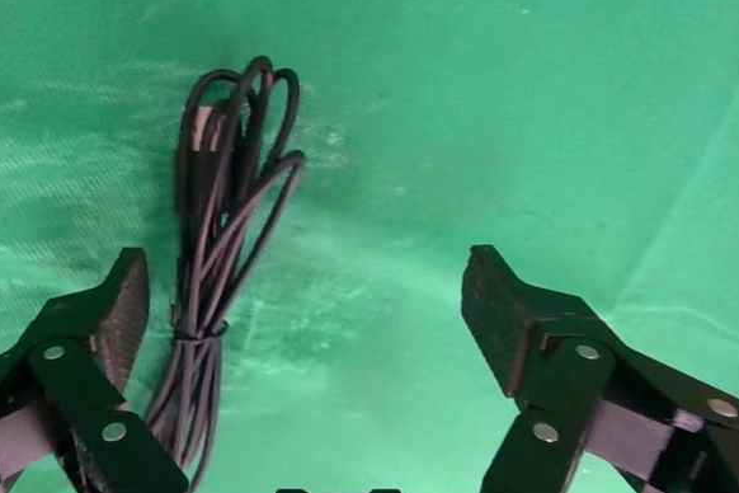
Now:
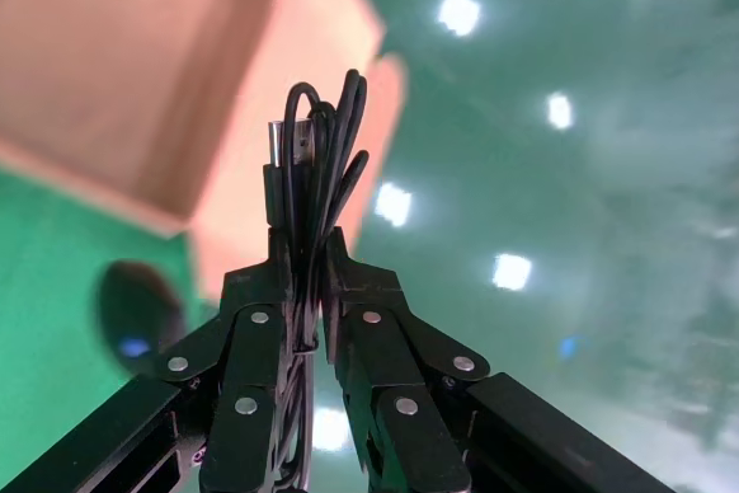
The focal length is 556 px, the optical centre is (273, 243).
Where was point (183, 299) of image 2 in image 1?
out of view
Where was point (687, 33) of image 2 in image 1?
out of view
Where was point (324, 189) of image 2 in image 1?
moved
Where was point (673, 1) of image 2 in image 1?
out of view
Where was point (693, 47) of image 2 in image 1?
out of view
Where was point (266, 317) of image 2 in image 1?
on the gripper
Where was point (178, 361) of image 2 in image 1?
on the gripper
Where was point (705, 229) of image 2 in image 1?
out of view
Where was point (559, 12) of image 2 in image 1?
out of view
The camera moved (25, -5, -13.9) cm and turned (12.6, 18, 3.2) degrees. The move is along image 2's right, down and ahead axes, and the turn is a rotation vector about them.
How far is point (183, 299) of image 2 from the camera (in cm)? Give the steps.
In image 1: out of view, so can't triangulate
Depth by eye ≈ 44.2 cm
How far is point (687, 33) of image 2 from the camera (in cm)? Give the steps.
In image 1: out of view, so can't triangulate
Depth by eye ≈ 89.3 cm
